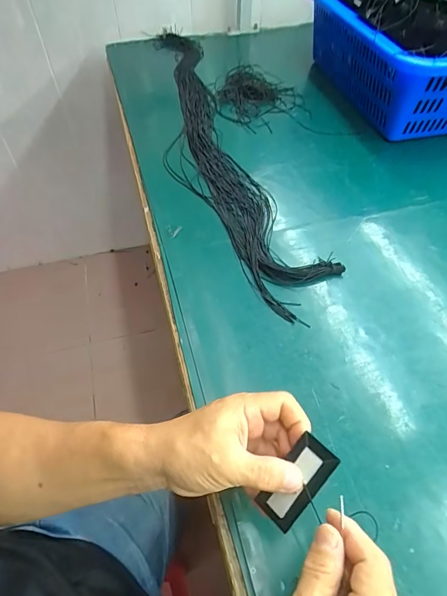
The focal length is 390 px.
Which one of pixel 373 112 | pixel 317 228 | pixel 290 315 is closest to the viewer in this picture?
pixel 290 315

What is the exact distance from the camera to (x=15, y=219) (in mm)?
1396

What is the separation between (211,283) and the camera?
512 millimetres

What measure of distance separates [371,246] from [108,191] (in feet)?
3.749

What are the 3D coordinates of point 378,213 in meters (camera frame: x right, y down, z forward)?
(0.235, -0.128, 0.598)

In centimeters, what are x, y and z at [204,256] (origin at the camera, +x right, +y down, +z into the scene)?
(-2.7, -5.7, 54.6)

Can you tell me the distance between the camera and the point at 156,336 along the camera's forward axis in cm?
136.9

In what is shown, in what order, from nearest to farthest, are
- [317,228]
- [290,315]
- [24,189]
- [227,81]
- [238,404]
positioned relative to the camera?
1. [238,404]
2. [290,315]
3. [317,228]
4. [227,81]
5. [24,189]

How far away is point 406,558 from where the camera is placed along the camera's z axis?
329 mm

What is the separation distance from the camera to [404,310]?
487mm

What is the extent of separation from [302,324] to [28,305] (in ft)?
4.137

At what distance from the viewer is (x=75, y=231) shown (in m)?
1.530

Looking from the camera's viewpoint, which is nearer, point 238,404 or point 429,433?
point 238,404

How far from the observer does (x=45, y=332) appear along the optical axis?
140.0 centimetres

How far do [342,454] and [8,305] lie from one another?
1.401 meters

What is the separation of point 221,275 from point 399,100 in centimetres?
43.0

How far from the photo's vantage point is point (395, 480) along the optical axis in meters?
0.366

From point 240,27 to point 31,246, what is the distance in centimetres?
100.3

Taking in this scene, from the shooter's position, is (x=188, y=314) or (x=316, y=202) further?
(x=316, y=202)

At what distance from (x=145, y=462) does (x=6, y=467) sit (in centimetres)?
12.6

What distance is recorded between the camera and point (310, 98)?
2.745 ft

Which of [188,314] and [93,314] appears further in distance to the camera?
[93,314]

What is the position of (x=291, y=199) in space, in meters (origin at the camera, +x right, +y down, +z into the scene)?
(0.107, -0.154, 0.618)
